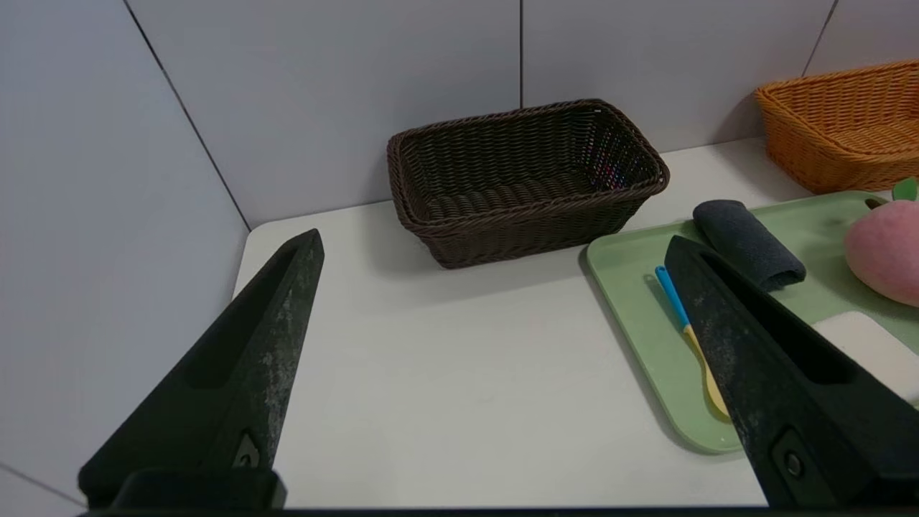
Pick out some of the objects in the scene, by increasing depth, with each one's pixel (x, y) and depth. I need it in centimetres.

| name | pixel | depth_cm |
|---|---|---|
| white rectangular object | [856, 334] | 40.7 |
| pink plush peach | [882, 248] | 43.8 |
| blue and yellow spoon | [662, 274] | 49.4 |
| dark gray rolled towel | [730, 228] | 50.2 |
| green tray | [813, 229] | 54.1 |
| dark brown wicker basket | [475, 190] | 64.9 |
| orange wicker basket | [857, 128] | 66.8 |

